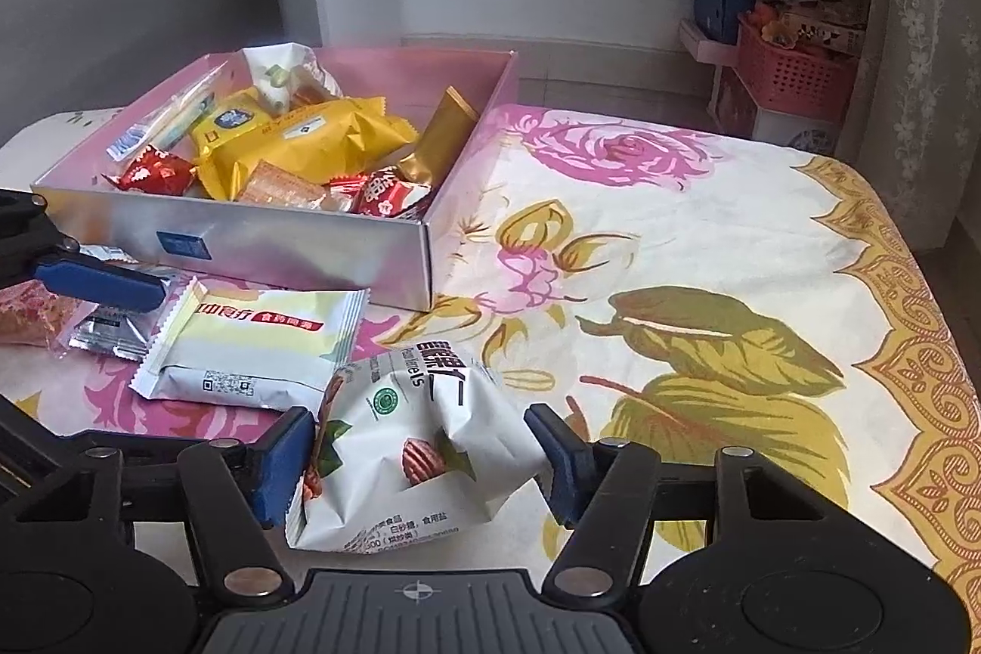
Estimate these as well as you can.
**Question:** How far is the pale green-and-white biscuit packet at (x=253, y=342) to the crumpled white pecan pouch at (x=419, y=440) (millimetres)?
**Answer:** 115

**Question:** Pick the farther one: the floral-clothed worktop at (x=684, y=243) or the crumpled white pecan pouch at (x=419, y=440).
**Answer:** floral-clothed worktop

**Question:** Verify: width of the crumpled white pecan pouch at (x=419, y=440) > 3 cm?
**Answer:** yep

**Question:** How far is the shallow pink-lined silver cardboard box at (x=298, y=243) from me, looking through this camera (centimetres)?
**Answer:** 23.2

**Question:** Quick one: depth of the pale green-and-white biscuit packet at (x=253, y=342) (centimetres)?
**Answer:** 21.5

